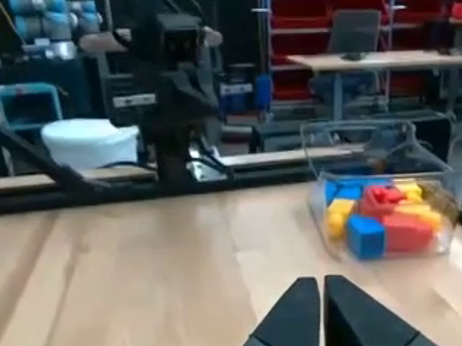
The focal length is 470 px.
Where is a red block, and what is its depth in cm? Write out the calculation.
Location: (410, 233)
Endpoints: (385, 234), (430, 230)
Apparent size = sqrt((430 - 385)**2 + (234 - 230)**2) = 45 px
Physical size ~ 5.4 cm
Distance = focal length * physical size / apparent size = 470 * 5.4 / 45 = 56.4 cm
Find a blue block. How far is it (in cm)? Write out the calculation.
Location: (365, 235)
Endpoints: (365, 217), (365, 259)
Apparent size = 259 - 217 = 42 px
Physical size ~ 5.0 cm
Distance = focal length * physical size / apparent size = 470 * 5.0 / 42 = 56.0 cm
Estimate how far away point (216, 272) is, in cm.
52.9
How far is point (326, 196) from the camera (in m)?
0.628
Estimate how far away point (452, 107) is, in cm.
375.3
